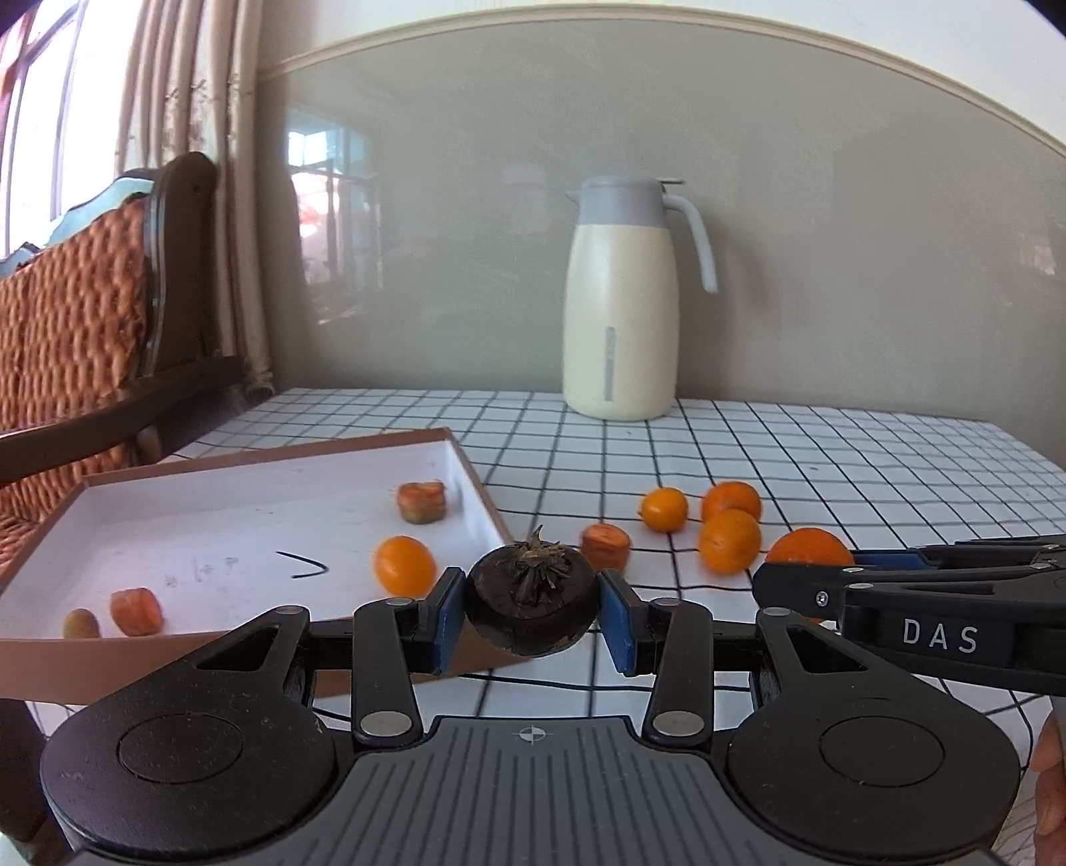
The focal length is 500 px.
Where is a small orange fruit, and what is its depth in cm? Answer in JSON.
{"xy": [405, 566], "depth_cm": 25.1}
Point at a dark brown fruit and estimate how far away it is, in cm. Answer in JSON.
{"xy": [531, 593], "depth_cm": 13.1}
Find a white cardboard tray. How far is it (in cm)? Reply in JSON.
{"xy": [205, 533], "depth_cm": 30.8}
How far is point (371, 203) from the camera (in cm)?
61.7
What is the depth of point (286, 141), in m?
0.586
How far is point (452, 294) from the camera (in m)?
0.653
